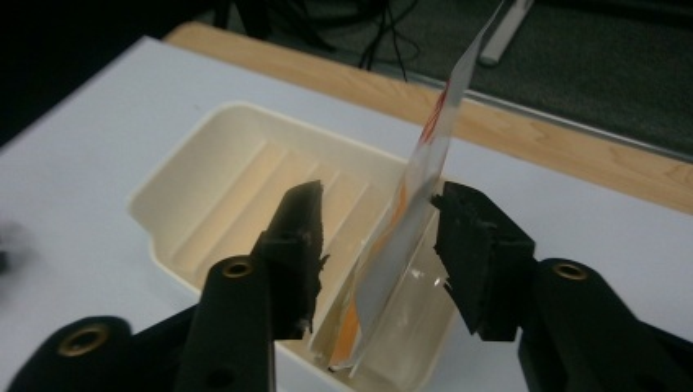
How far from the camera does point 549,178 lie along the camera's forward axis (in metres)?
0.338

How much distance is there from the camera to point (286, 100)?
1.417ft

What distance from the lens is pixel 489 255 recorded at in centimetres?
7.3

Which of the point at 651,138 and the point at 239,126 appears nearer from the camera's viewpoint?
the point at 239,126

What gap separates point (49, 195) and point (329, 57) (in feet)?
4.278

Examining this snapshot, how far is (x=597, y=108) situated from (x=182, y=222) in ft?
4.730

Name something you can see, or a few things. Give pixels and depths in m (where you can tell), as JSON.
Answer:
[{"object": "tray", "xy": [187, 188], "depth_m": 0.293}, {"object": "packet", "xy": [424, 164]}]

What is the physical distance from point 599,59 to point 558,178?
1.398 meters

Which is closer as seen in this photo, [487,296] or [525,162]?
[487,296]

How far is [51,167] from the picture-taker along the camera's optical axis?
414 mm

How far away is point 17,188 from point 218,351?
0.501 meters

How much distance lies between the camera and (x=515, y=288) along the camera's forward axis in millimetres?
74

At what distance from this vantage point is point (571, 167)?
1.206ft

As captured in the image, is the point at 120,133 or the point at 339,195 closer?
the point at 339,195

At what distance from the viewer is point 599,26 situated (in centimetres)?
147.2

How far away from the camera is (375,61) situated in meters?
1.484

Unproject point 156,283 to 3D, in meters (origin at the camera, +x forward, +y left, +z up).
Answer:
(0.322, 0.173, -0.080)

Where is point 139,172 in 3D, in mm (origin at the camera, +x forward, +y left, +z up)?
(395, 231, 26)
